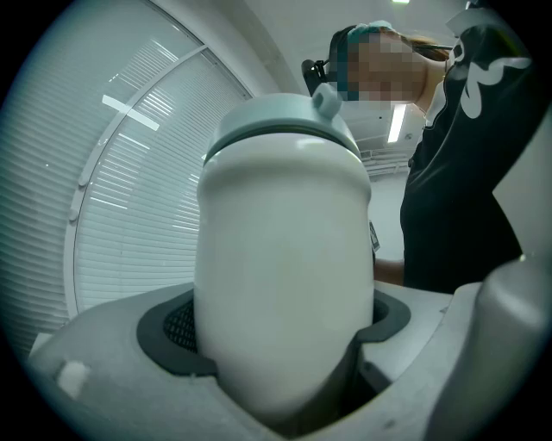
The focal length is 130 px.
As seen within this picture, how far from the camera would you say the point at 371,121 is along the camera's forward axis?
5.923 ft

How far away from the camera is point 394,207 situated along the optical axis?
2.247m

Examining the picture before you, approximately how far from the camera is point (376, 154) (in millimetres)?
2319

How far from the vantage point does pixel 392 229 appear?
2.218 metres

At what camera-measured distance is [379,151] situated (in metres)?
2.270

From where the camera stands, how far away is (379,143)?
7.106ft

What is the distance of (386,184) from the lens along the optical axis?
7.864 feet
